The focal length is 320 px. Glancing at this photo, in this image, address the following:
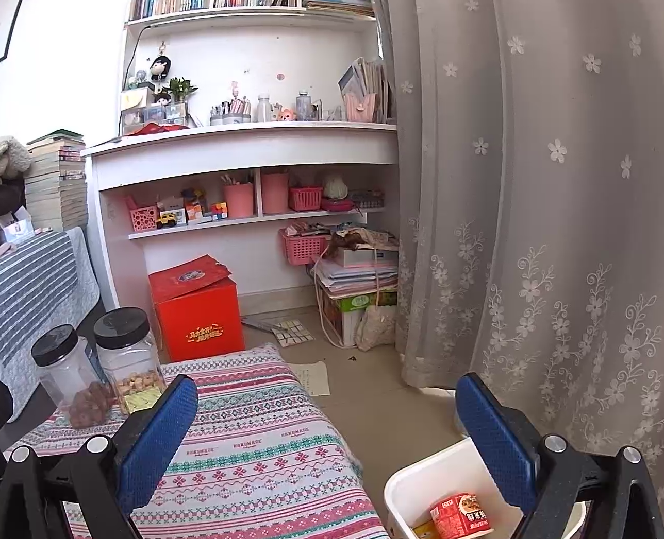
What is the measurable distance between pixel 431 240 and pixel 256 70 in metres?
0.974

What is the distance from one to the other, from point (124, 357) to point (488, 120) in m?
0.793

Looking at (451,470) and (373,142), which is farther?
(373,142)

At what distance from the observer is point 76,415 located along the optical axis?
1.152ft

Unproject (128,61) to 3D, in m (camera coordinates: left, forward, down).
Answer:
(0.727, 0.788, -0.773)

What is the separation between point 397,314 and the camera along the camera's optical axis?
996 millimetres

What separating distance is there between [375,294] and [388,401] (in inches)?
13.66

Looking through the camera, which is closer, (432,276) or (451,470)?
(451,470)

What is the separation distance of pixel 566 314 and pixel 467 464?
32.1 centimetres

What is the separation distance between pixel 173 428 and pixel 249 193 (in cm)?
108.2

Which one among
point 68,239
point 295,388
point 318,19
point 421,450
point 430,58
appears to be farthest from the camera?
point 318,19

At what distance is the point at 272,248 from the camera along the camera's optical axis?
1323 millimetres

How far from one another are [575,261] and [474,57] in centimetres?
47.1

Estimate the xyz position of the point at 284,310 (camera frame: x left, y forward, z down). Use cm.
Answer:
(20.9, 139.3, 18.2)

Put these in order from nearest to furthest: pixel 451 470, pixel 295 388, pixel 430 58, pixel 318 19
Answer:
pixel 451 470
pixel 295 388
pixel 430 58
pixel 318 19

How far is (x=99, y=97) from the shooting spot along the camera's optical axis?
2.780ft

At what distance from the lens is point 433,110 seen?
64.3 centimetres

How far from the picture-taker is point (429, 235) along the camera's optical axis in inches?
29.02

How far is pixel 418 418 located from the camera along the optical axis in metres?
0.757

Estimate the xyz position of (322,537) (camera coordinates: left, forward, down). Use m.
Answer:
(0.010, 0.254, 0.289)

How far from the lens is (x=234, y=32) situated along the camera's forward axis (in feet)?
3.241

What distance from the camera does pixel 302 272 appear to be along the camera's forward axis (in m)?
1.397

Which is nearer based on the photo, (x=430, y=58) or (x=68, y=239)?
(x=430, y=58)
